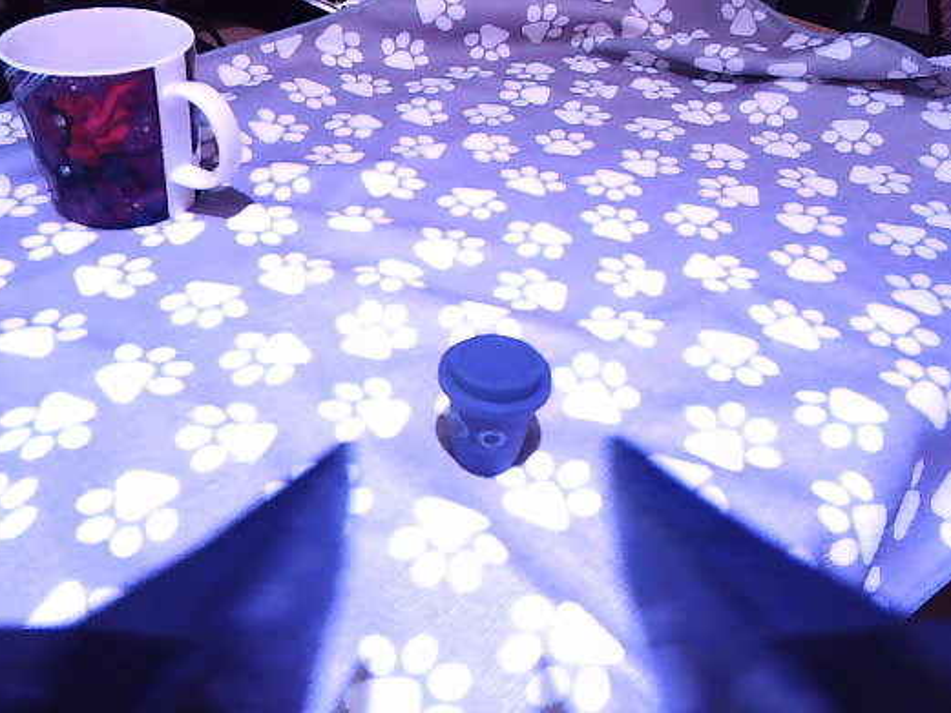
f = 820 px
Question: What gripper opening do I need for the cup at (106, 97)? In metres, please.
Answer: Approximately 0.077 meters.

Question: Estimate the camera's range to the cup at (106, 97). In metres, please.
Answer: 0.344 meters.

